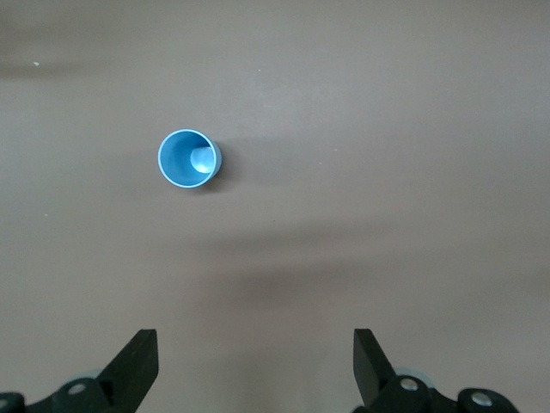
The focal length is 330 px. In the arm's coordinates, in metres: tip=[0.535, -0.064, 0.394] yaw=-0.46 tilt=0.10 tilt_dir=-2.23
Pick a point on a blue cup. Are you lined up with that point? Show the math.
Blue cup: pixel (190, 158)
Going straight down, the gripper lands at: (276, 203)
Offset right in the image: about -0.140 m
Offset up in the image: about 0.078 m
Image right, in the arm's axes = (cos(yaw), sin(yaw)) = (cos(-0.46), sin(-0.46)) = (0.896, -0.444)
Image up, in the arm's axes = (-sin(yaw), cos(yaw)) = (0.444, 0.896)
Move = offset right * image right + offset up * image up = -0.140 * (0.896, -0.444) + 0.078 * (0.444, 0.896) = (-0.091, 0.132) m
Target = tip + move = (0.535, -0.064) + (-0.091, 0.132) = (0.444, 0.068) m
Length of the move = sqrt((-0.091)^2 + 0.132^2) = 0.160 m
Lined up (within 0.02 m)? 0.160 >= 0.02, so no
